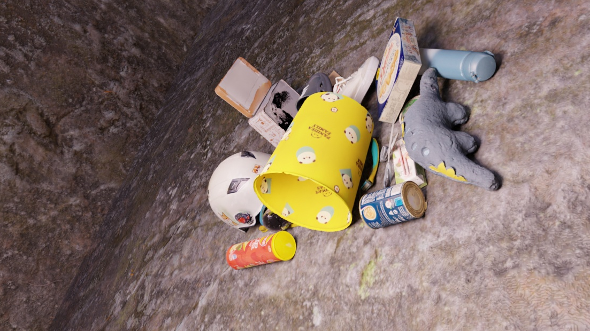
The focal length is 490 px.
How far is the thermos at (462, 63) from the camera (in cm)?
107.6
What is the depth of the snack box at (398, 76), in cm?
116.2
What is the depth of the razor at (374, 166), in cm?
112.8
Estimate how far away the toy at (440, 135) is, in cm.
97.1
